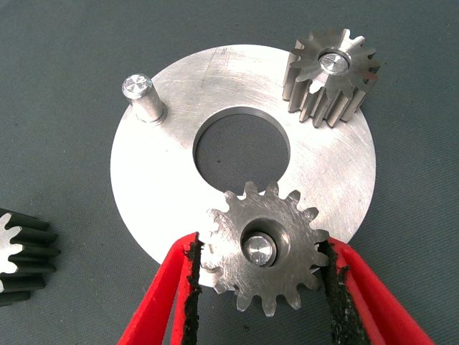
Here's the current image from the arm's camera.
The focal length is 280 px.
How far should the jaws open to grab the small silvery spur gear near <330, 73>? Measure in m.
0.038 m.
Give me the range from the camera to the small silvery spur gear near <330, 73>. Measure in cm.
12.2 cm.
